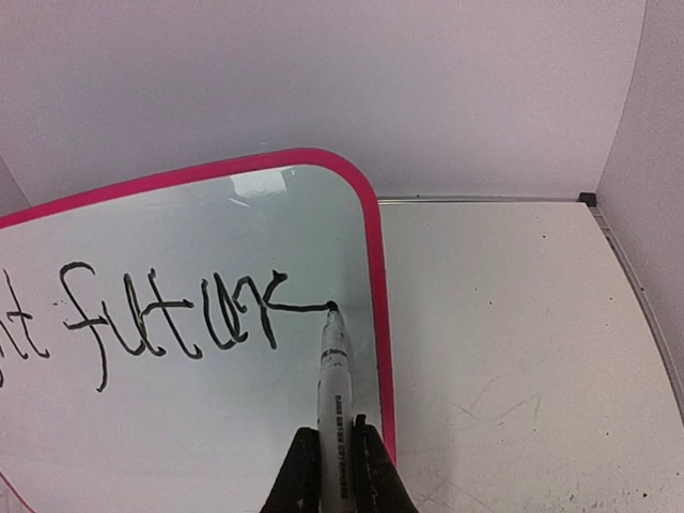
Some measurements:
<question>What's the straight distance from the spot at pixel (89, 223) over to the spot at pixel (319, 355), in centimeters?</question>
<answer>around 10.8 cm</answer>
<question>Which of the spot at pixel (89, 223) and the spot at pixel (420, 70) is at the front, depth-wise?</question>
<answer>the spot at pixel (89, 223)</answer>
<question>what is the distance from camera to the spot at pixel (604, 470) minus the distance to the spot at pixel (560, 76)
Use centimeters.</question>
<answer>around -14.6 cm</answer>
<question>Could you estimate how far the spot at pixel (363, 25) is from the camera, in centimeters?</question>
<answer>around 38.0 cm</answer>
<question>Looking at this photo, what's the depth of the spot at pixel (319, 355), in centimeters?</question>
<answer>around 14.3 cm</answer>
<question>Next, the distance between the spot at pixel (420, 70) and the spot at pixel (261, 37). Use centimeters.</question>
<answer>around 20.5 cm</answer>
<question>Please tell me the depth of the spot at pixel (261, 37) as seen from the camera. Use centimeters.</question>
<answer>around 40.4 cm</answer>
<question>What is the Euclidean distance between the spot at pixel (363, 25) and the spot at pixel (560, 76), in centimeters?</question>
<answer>around 26.2 cm</answer>
